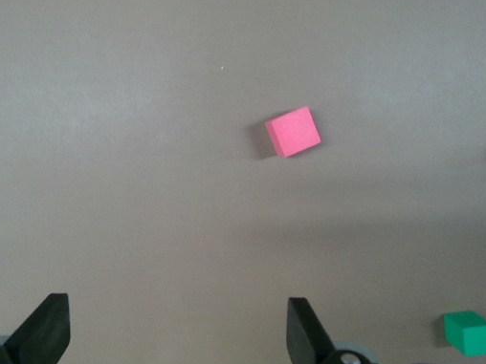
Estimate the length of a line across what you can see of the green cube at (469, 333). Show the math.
Real size: about 7.0 cm
Edge pixels: (467, 311), (472, 354)
Apparent size = sqrt((472 - 467)^2 + (354 - 311)^2) = 43 px
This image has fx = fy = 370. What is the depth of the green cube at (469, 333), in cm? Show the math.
Distance = focal length * real size / apparent size = 370 * 7.0 / 43 = 60.2 cm
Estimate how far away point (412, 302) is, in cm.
64.5
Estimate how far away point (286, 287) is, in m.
0.647
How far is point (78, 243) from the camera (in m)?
0.645
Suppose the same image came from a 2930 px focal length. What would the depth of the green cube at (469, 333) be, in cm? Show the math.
Distance = focal length * real size / apparent size = 2930 * 7.0 / 43 = 477.0 cm
